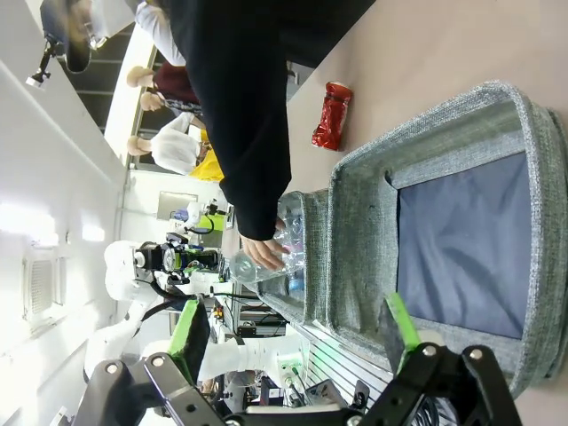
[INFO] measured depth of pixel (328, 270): 0.403 meters
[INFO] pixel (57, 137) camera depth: 2.627 meters
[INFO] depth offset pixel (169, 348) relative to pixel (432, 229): -0.231 meters
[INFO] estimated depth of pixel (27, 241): 2.139 meters
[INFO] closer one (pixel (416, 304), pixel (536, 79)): pixel (536, 79)
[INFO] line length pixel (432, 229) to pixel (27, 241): 2.997 meters
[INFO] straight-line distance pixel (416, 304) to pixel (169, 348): 0.320 meters
